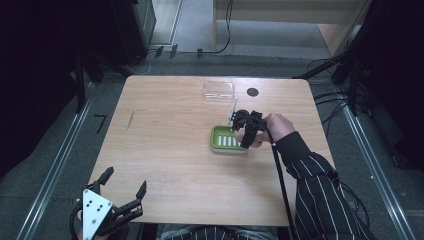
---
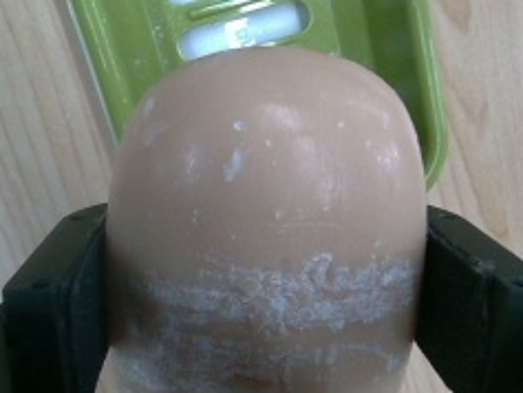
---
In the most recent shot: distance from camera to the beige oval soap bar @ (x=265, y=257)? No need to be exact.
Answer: Close to 0.07 meters.
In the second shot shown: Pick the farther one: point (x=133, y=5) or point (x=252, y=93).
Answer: Point (x=133, y=5) is deeper.
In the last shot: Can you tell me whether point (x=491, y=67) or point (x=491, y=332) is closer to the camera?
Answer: I'd say point (x=491, y=332).
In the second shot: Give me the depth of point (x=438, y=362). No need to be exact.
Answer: The camera is 0.08 meters from point (x=438, y=362).
